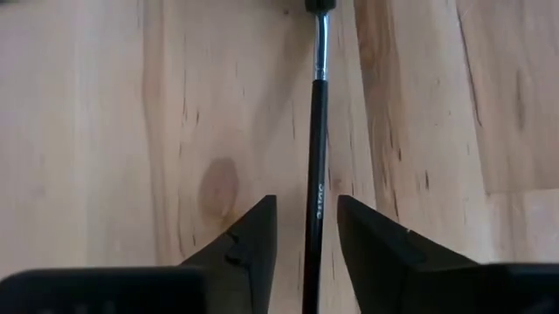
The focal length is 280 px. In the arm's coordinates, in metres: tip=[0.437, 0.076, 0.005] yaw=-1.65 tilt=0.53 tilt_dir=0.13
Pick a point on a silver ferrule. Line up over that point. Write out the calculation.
Silver ferrule: pixel (323, 20)
Spot straight below the gripper: (312, 205)
Gap right in the picture ≈ 0.006 m
Gap up in the picture ≈ 0.080 m
Picture right, in the arm's axes = (cos(yaw), sin(yaw)) = (cos(-1.65), sin(-1.65)) = (-0.079, -0.997)
Picture up, in the arm's axes = (-sin(yaw), cos(yaw)) = (0.997, -0.079)
Move = gap right · picture right + gap up · picture up = 0.006 · (-0.079, -0.997) + 0.080 · (0.997, -0.079) = (0.079, -0.012) m
Target = tip + move = (0.437, 0.076) + (0.079, -0.012) = (0.516, 0.064) m
Distance to move = √(0.079² + (-0.012)²) = 0.080 m
Lined up before moving (within 0.02 m)? 0.080 ≥ 0.02, so no
